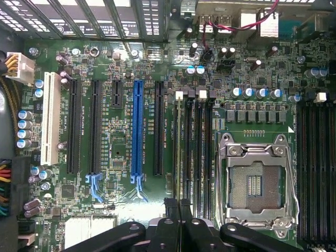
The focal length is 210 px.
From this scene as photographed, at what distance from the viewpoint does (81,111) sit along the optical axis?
0.203m

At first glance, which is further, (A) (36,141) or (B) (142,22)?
(A) (36,141)

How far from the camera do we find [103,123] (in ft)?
0.669

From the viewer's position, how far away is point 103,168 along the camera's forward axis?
202 mm

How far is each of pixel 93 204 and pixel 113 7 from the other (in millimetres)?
174

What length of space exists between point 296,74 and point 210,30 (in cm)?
10.2

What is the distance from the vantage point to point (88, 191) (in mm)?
201

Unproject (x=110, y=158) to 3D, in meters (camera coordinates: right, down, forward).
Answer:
(-0.056, 0.030, 0.202)

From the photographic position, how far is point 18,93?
7.80 inches

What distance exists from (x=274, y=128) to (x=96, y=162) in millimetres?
181

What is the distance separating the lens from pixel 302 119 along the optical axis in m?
0.208

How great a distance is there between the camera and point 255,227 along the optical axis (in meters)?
0.200

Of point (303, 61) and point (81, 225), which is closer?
point (81, 225)

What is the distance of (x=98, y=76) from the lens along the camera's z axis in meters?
0.206

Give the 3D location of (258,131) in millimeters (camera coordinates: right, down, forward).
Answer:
(92, 3, 208)

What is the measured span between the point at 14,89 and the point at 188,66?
169mm
